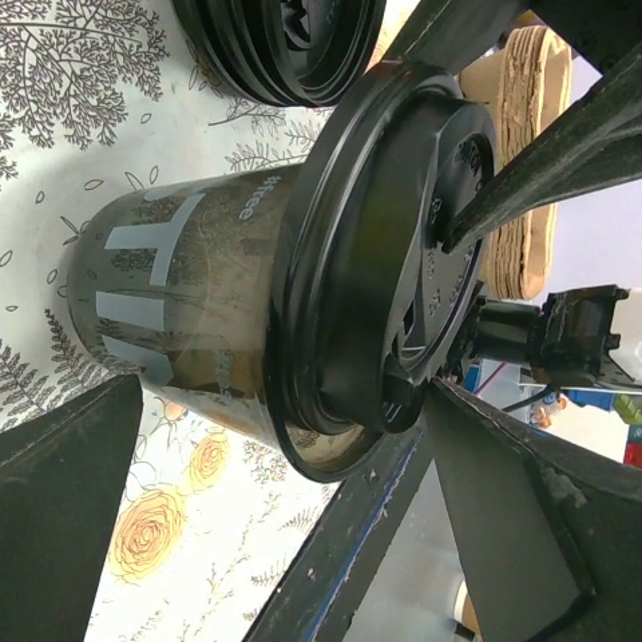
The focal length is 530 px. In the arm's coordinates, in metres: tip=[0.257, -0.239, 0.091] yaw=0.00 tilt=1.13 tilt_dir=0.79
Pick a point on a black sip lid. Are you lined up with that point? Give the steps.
Black sip lid: at (314, 40)
Going straight down, the gripper lands at: (282, 389)
Error right in the image ≈ 0.077 m
Error up in the image ≈ 0.120 m
Image right, in the arm's axes = (cos(yaw), sin(yaw)) = (cos(0.00), sin(0.00)) = (1.000, 0.000)
Image up, in the arm's axes = (-sin(yaw), cos(yaw)) = (0.000, 1.000)
Move = error right × image right + error up × image up = 0.077 × (1.000, 0.000) + 0.120 × (0.000, 1.000) = (0.077, 0.120) m
New position = tip + move = (0.257, -0.239) + (0.077, 0.120) = (0.334, -0.119) m
Length of the move = √(0.077² + 0.120²) = 0.143 m
Lined up (within 0.02 m)? 0.143 ≥ 0.02, so no
